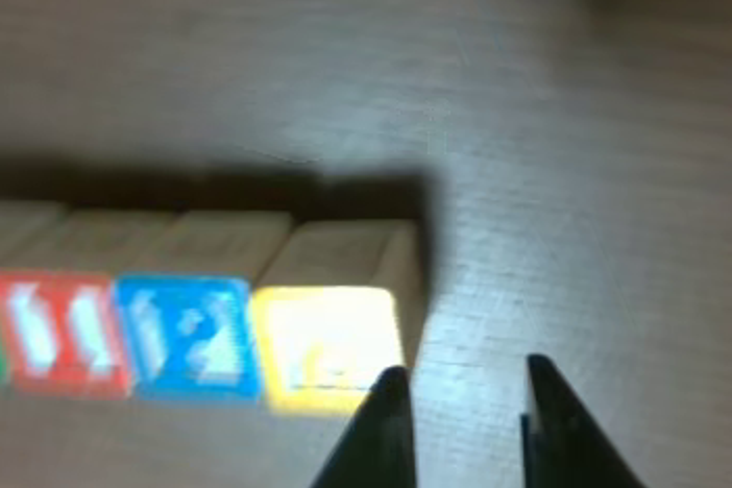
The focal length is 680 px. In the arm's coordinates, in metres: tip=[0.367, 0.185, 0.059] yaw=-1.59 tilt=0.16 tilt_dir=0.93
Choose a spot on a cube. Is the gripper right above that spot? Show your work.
Cube: at (338, 303)
Where the gripper would land: (488, 227)
Gap right in the image ~ -0.027 m
Gap up in the image ~ -0.007 m
Image right, in the arm's axes = (cos(yaw), sin(yaw)) = (cos(-1.59), sin(-1.59)) = (-0.019, -1.000)
Image up, in the arm's axes = (-sin(yaw), cos(yaw)) = (1.000, -0.019)
Move = gap right * image right + gap up * image up = -0.027 * (-0.019, -1.000) + (-0.007) * (1.000, -0.019) = (-0.006, 0.027) m
Target = tip + move = (0.367, 0.185) + (-0.006, 0.027) = (0.361, 0.212) m
Distance to move = sqrt((-0.006)**2 + 0.027**2) = 0.028 m
Lined up (within 0.02 m)? 0.028 >= 0.02, so no
